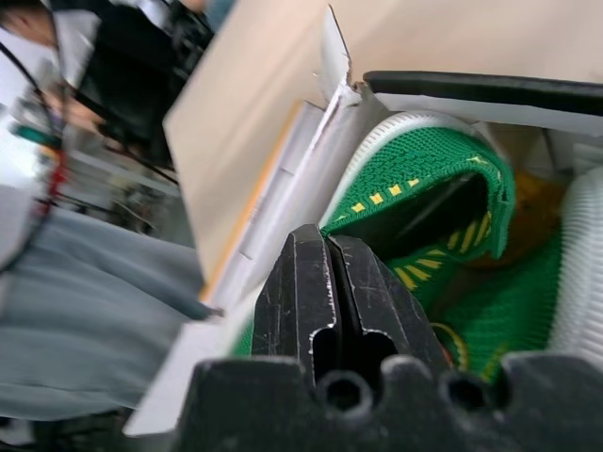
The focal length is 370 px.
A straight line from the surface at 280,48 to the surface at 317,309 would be 14 inches long.
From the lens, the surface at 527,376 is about 2 inches away.
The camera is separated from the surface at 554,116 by 4 inches.
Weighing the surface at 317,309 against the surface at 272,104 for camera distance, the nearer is the surface at 317,309.
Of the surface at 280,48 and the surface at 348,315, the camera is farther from the surface at 280,48.
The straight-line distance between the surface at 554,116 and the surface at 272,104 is 11 inches.
